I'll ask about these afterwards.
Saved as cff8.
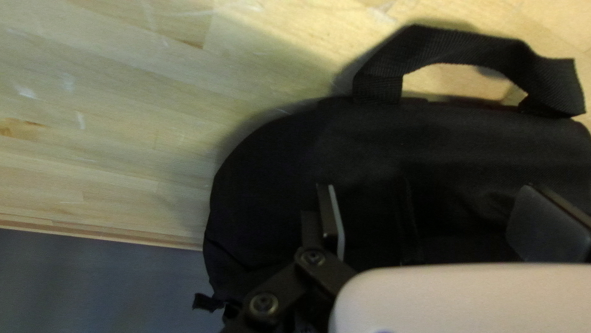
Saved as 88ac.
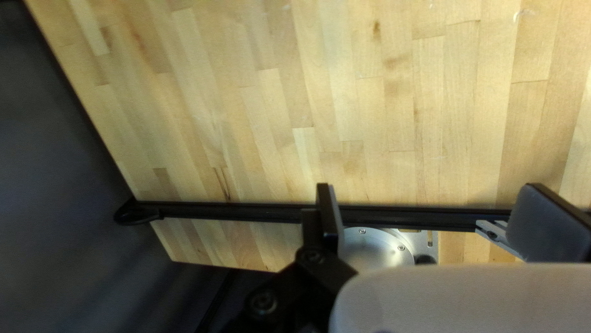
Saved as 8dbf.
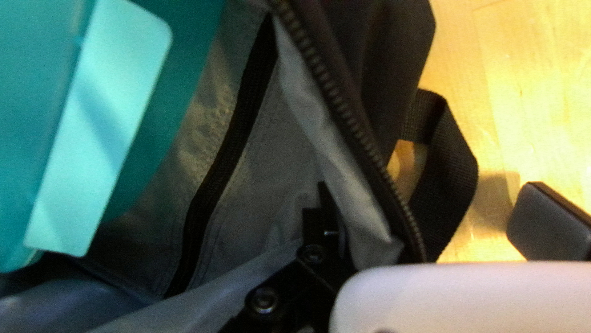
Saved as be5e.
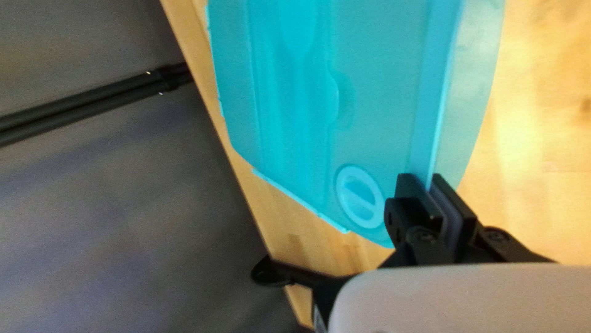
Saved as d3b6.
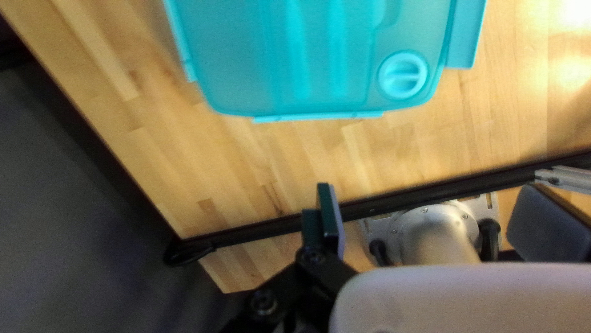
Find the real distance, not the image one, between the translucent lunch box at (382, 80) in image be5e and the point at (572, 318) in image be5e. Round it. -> About 11cm
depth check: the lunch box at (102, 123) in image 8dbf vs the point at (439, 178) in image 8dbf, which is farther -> The point at (439, 178) in image 8dbf
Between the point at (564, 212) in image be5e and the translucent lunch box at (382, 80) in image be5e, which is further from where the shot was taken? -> The point at (564, 212) in image be5e
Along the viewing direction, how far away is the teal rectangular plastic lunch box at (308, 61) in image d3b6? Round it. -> About 28cm
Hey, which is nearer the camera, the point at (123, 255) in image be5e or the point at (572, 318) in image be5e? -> The point at (572, 318) in image be5e
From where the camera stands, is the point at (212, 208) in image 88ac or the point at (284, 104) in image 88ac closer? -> The point at (284, 104) in image 88ac
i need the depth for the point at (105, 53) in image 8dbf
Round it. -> About 10cm
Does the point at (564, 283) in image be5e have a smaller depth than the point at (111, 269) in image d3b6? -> Yes
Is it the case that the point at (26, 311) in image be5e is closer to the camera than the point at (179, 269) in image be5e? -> Yes
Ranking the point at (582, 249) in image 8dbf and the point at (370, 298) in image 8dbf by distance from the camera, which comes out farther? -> The point at (582, 249) in image 8dbf
